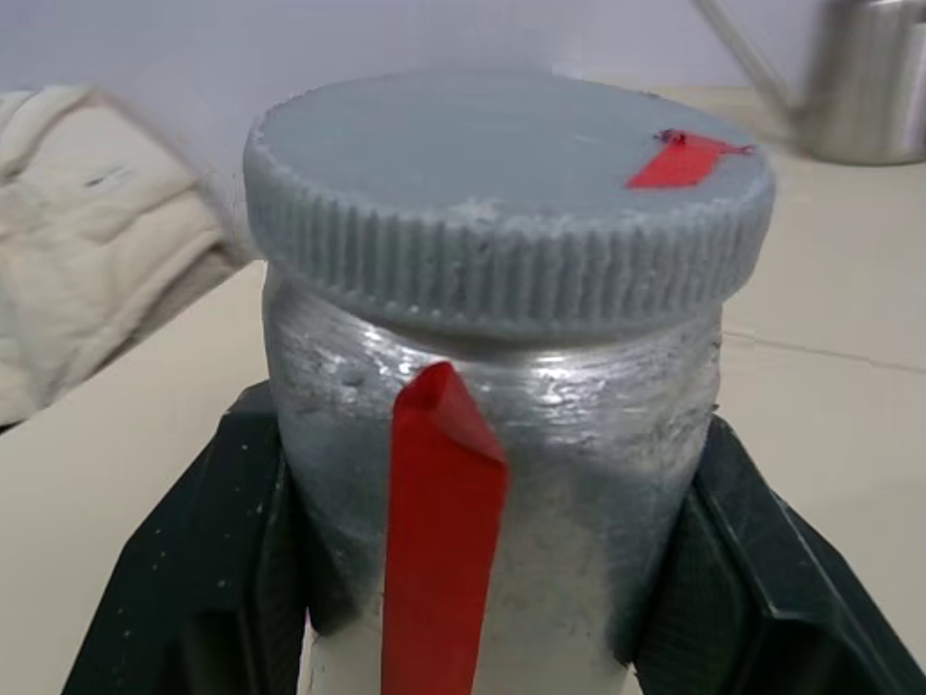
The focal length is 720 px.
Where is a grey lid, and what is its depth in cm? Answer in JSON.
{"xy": [457, 201], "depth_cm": 5.5}
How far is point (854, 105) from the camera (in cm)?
39.9
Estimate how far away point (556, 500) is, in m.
0.060
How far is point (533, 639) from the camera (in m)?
0.067
